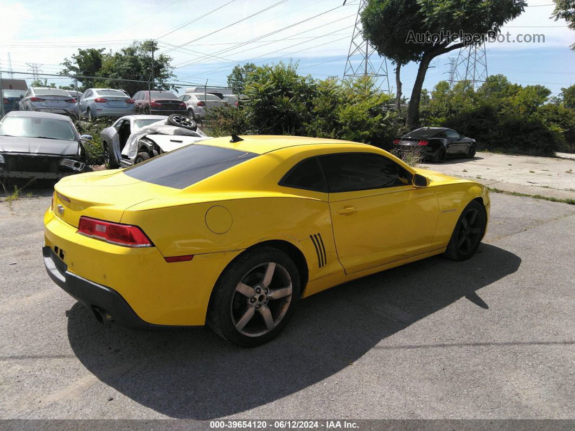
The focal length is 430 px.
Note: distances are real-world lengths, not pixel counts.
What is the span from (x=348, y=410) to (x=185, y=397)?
974mm

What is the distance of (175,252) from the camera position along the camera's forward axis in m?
2.66

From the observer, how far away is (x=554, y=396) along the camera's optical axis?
9.02 feet

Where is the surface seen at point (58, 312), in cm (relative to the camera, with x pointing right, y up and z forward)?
(-190, -80, 360)

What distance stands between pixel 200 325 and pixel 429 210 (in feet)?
8.64

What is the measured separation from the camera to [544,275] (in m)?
4.88

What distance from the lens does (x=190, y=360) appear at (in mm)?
2979

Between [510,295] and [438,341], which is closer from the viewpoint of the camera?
[438,341]

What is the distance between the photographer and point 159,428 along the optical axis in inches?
91.9

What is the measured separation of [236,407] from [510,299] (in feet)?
9.77

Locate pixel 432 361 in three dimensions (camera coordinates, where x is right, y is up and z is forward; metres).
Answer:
(1.03, -1.04, 3.06)

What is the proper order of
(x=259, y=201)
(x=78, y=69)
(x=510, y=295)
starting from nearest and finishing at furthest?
1. (x=259, y=201)
2. (x=510, y=295)
3. (x=78, y=69)

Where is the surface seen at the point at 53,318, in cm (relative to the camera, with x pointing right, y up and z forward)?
(-188, -83, 349)

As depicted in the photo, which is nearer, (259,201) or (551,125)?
(259,201)

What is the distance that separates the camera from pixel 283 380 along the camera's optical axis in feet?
9.18

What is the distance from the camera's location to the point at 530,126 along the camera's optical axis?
868 inches

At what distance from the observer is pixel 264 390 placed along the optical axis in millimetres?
2691

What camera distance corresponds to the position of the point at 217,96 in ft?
76.2

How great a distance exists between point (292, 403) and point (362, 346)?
862 millimetres

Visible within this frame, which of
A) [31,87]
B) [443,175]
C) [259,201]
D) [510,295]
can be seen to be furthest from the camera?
[31,87]

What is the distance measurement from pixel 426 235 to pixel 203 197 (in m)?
2.52

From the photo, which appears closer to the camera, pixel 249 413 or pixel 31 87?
pixel 249 413

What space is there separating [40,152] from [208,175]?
642 centimetres
